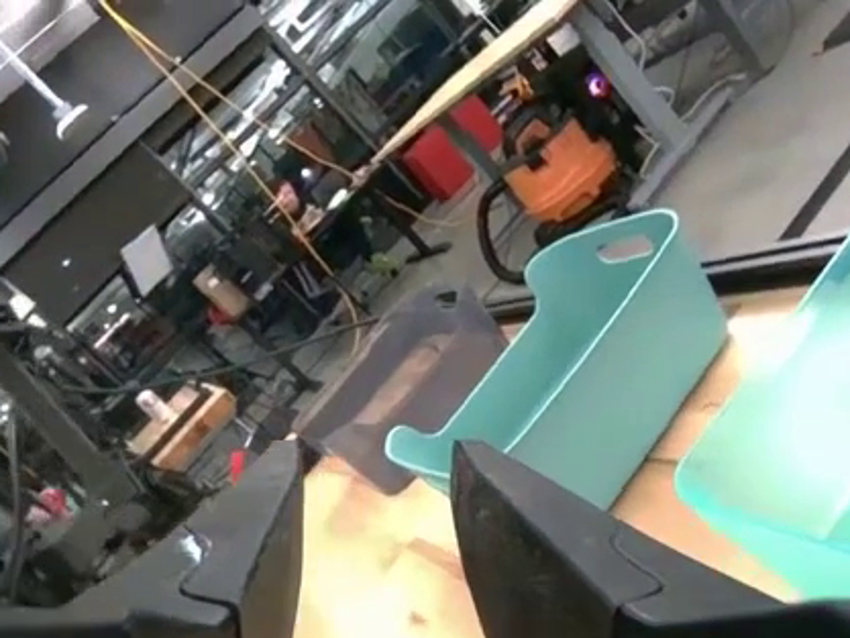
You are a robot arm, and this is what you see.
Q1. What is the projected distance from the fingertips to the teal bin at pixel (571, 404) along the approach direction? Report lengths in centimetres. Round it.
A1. The teal bin at pixel (571, 404): 20 centimetres.

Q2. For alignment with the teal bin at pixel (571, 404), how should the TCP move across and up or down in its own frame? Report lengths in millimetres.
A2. It's 107 millimetres to the right and 78 millimetres down in the gripper's frame.

